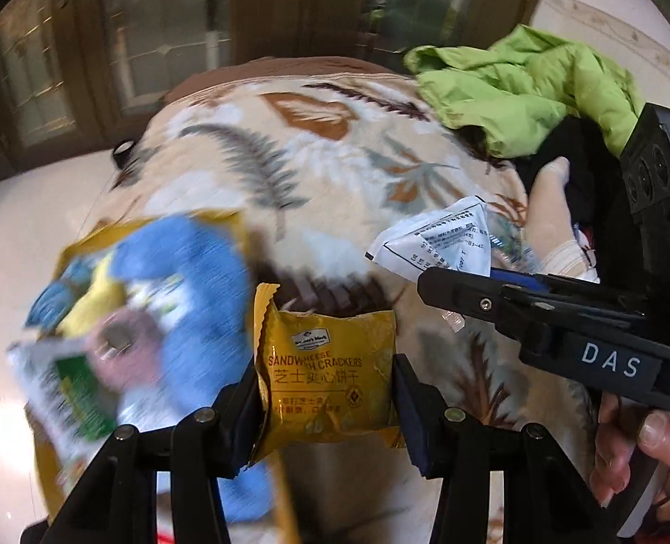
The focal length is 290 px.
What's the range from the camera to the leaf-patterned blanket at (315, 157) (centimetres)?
31.1 cm

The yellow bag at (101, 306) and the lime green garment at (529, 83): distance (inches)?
26.6 in

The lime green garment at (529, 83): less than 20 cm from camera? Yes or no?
no

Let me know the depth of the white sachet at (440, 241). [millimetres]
145 mm

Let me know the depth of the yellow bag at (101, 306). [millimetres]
144 mm

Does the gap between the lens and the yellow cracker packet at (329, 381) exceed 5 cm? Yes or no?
yes

